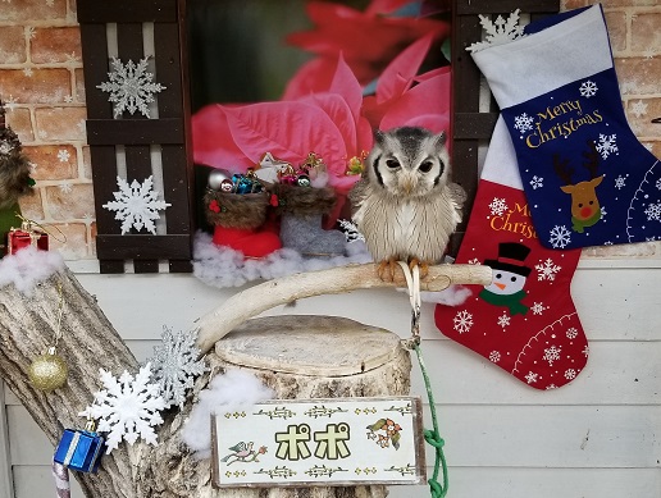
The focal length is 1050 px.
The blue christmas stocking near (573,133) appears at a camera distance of 1.52 metres.
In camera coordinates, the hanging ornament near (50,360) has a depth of 1.16 metres.
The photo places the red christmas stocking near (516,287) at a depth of 1.57 metres.
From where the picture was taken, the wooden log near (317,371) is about 1.12 metres away.
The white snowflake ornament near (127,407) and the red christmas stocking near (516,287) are 0.67 metres apart.
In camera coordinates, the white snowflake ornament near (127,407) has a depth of 1.15 metres.
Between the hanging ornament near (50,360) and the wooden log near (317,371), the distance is 0.30 metres.
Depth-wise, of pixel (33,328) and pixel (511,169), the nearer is pixel (33,328).
